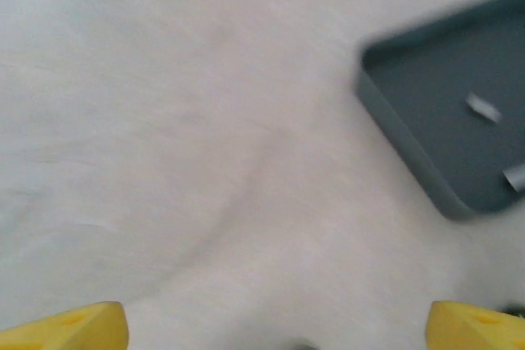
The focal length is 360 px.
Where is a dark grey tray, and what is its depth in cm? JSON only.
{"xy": [503, 49], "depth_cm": 38.4}
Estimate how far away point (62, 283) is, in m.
0.267
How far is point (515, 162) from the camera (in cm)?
32.8
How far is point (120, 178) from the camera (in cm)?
30.2
